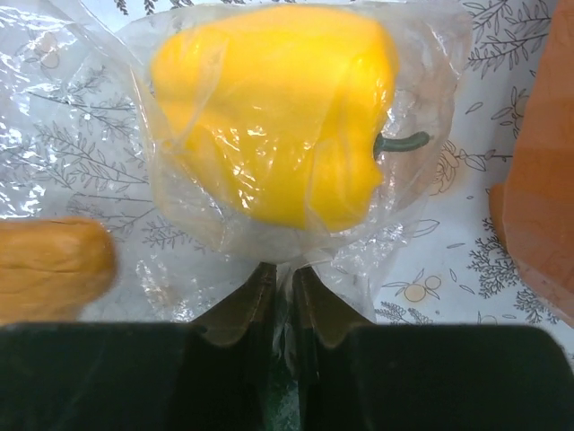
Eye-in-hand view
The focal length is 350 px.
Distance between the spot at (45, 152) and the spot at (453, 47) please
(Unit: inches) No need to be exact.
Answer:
8 inches.
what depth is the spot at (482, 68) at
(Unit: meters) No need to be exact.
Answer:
0.16 meters.
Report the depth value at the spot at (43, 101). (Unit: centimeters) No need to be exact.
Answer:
17 centimeters.
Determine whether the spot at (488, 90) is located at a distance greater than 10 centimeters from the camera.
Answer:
Yep.
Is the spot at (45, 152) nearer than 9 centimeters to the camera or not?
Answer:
Nope.
